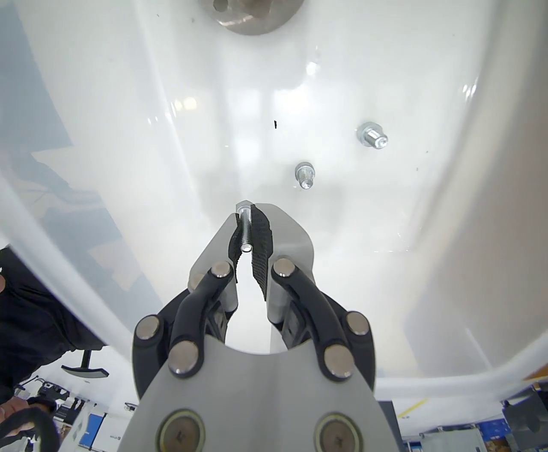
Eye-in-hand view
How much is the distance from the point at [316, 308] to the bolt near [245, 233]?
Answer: About 65 mm
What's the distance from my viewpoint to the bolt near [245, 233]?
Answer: About 125 mm
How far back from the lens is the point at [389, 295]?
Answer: About 203 mm
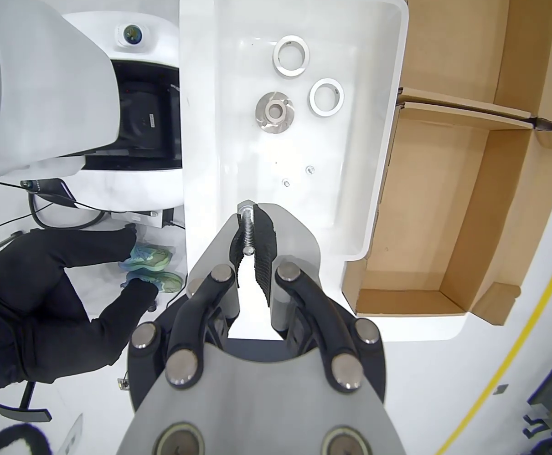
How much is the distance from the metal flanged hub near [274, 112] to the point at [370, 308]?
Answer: About 350 mm
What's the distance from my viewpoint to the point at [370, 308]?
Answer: About 378 mm
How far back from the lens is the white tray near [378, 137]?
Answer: About 255 mm
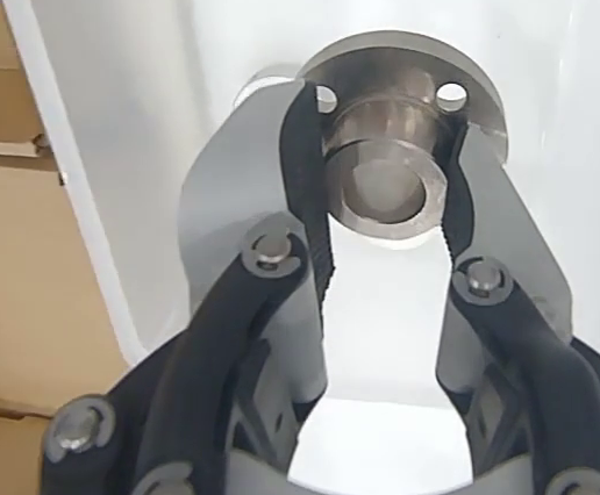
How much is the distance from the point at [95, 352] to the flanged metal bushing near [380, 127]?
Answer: About 375 mm
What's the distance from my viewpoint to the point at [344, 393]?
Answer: About 408 mm
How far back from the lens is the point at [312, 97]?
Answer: About 116 mm
